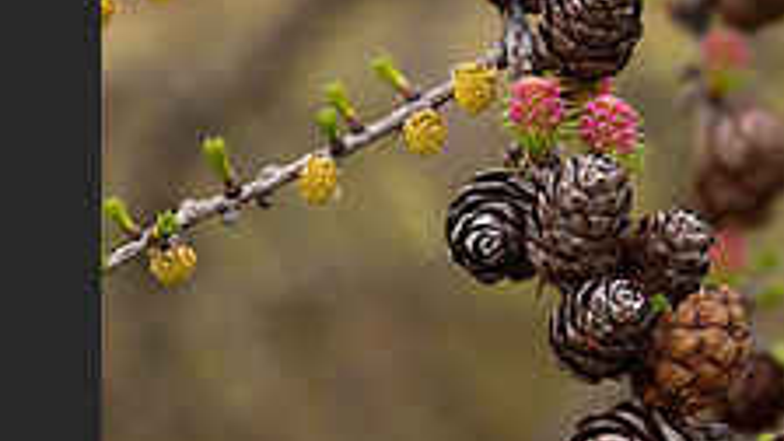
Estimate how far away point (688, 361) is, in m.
0.610
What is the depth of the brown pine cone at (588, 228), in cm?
60.5
